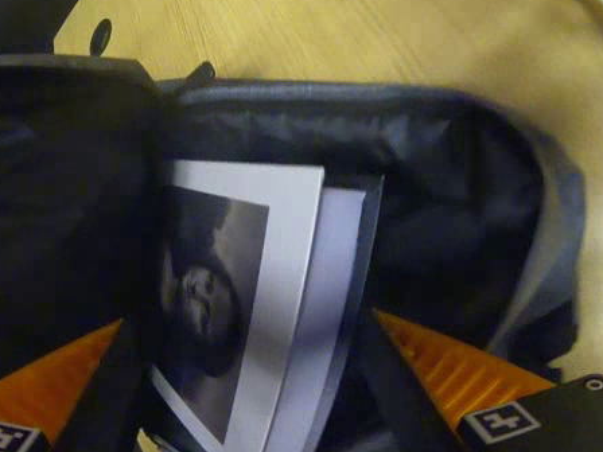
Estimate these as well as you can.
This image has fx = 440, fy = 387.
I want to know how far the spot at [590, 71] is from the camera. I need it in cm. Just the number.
16.8

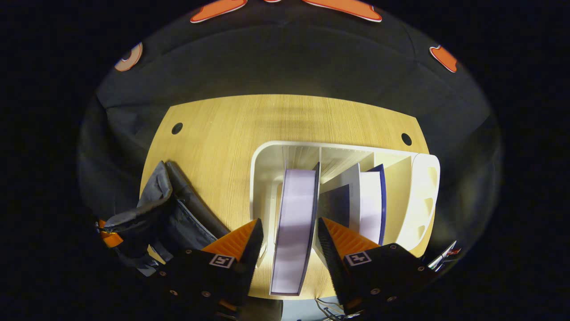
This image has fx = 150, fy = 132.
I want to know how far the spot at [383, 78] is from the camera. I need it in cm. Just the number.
26.2

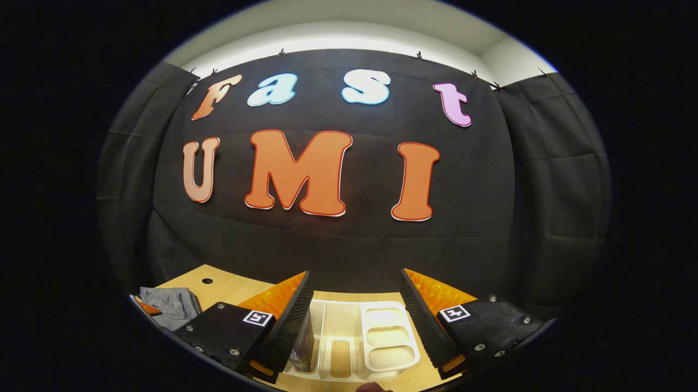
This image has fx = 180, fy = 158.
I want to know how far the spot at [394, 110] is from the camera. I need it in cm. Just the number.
53.8

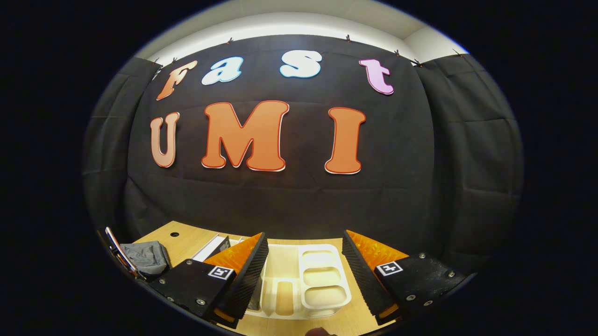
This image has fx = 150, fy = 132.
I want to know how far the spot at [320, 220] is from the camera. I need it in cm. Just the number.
62.5

